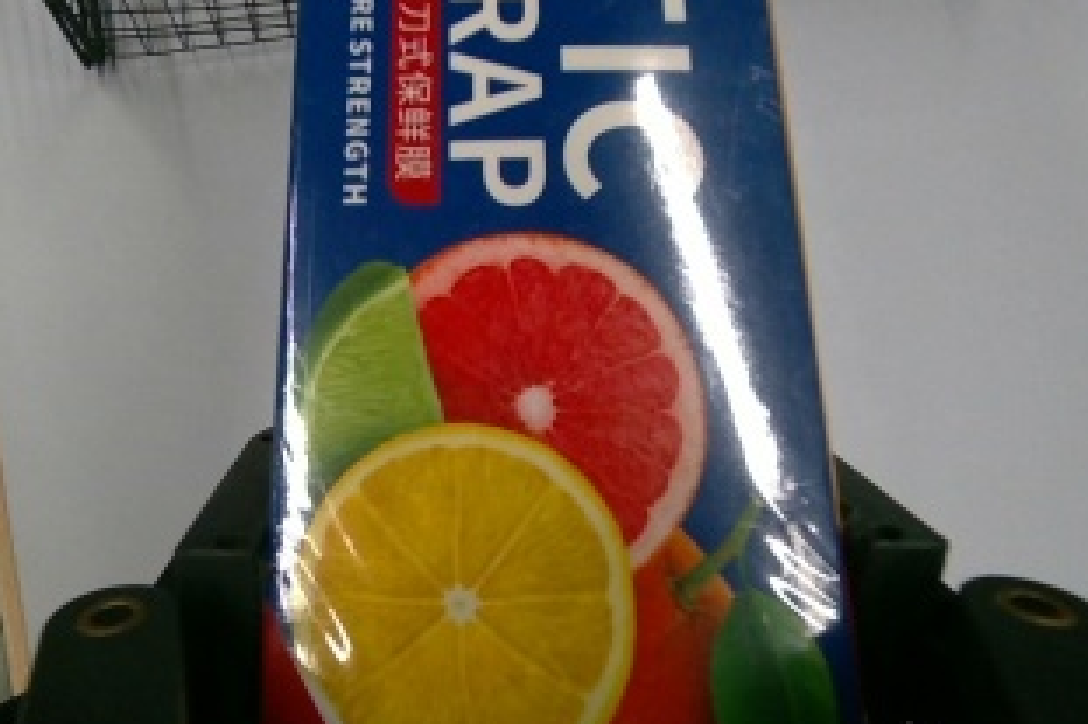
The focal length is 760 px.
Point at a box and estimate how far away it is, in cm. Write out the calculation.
Pixel: (561, 662)
Edge pixels: (280, 409), (819, 412)
Size in pixels = sqrt((819 - 280)**2 + (412 - 409)**2) = 539 px
Real size ~ 5.3 cm
Depth = focal length * real size / size in pixels = 760 * 5.3 / 539 = 7.5 cm
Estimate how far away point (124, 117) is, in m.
0.277
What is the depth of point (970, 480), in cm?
28.7
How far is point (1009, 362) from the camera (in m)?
0.294
